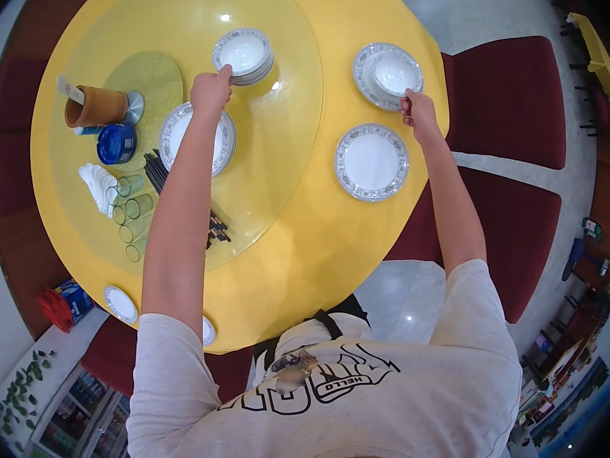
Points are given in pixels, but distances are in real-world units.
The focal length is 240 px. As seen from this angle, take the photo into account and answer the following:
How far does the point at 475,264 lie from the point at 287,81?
1.657ft

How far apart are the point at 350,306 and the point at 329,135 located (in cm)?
45.7

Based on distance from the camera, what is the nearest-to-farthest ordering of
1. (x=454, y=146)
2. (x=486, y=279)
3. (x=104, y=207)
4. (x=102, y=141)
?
(x=486, y=279), (x=102, y=141), (x=104, y=207), (x=454, y=146)

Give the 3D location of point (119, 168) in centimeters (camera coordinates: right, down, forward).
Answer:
(-50.7, -16.5, 48.1)

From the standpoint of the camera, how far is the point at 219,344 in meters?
0.690

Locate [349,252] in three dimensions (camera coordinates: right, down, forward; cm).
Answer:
(11.0, 5.8, 57.4)

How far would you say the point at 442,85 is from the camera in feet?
1.457

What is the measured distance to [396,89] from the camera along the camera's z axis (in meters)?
0.406

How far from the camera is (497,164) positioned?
1175mm

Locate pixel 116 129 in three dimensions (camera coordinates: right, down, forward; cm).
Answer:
(-45.0, -23.8, 39.0)

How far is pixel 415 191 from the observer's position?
53.7 cm

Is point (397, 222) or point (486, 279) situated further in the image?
point (397, 222)

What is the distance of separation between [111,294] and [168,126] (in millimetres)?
675

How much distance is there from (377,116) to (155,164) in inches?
21.15

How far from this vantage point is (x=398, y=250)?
0.845m

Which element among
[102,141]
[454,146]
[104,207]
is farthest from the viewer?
[454,146]

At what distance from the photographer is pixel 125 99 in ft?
1.297

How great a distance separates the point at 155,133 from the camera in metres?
0.444

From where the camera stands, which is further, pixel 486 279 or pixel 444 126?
pixel 444 126

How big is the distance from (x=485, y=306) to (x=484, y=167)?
5.006 feet

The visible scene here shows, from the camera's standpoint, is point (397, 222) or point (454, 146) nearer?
point (397, 222)

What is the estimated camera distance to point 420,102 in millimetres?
369

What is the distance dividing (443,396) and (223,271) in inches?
21.99
